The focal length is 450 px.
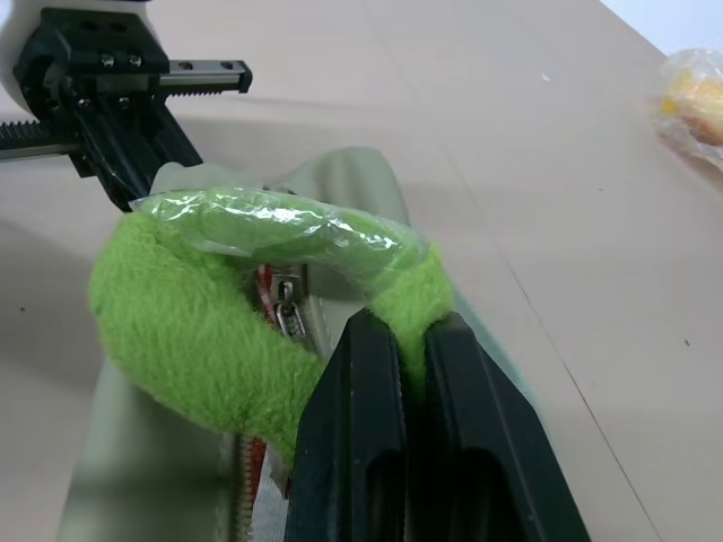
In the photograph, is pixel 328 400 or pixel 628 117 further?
pixel 628 117

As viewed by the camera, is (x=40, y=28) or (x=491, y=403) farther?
(x=40, y=28)

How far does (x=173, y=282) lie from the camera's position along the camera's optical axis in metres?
0.085

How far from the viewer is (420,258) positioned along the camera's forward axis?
0.279ft

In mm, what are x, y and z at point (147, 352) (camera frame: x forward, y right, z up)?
(80, -38, -15)

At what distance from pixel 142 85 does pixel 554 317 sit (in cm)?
26.2

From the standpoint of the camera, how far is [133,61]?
0.528ft

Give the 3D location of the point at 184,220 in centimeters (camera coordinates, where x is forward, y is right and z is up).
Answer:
(9.0, -3.4, 1.0)

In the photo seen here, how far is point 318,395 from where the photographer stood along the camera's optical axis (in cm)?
7.1

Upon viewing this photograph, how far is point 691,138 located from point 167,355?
52.3 centimetres

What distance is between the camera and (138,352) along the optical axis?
0.263 ft

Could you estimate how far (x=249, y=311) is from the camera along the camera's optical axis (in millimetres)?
89

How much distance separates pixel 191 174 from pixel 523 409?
10.5 centimetres

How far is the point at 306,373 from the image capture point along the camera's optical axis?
0.277 ft

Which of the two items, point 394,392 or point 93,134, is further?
point 93,134

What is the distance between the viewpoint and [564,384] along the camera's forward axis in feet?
0.853

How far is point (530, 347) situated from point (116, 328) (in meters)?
0.246

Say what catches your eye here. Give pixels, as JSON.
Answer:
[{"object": "fuzzy ring", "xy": [192, 332]}]
